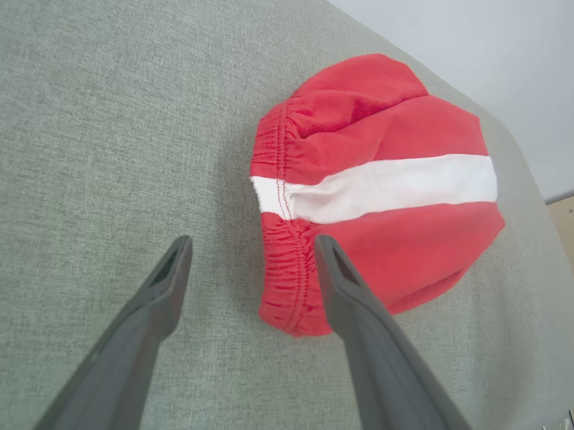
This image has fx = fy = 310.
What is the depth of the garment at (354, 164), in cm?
20.4
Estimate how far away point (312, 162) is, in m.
0.16
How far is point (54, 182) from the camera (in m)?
0.14
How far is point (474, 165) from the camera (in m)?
0.24
